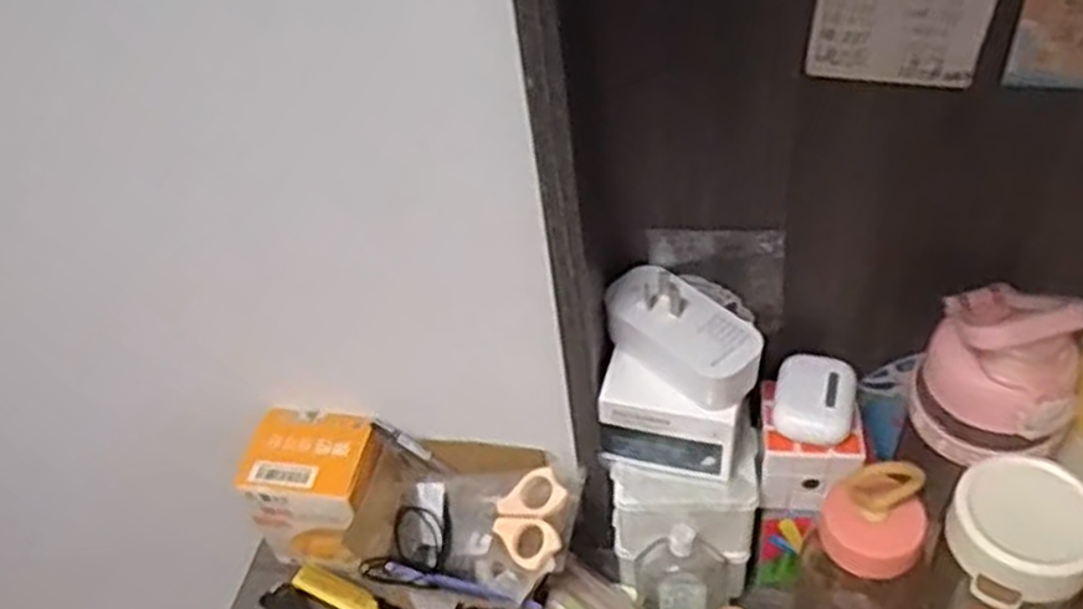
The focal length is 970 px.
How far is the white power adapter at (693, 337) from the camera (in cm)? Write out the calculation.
Edges: (608, 287), (755, 385)
Physical size: about 10.0 cm
Size in the image = sqrt((755 - 608)^2 + (385 - 287)^2) = 177 px
Depth = focal length * physical size / size in the image = 970 * 10.0 / 177 = 54.8 cm
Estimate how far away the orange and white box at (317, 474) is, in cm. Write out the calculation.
Edges: (298, 410), (298, 561)
Physical size: about 10.4 cm
Size in the image = 561 - 410 = 151 px
Depth = focal length * physical size / size in the image = 970 * 10.4 / 151 = 66.8 cm
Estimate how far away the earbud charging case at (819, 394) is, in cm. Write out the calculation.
Edges: (816, 354), (816, 445)
Physical size: about 5.3 cm
Size in the image = 445 - 354 = 91 px
Depth = focal length * physical size / size in the image = 970 * 5.3 / 91 = 56.5 cm
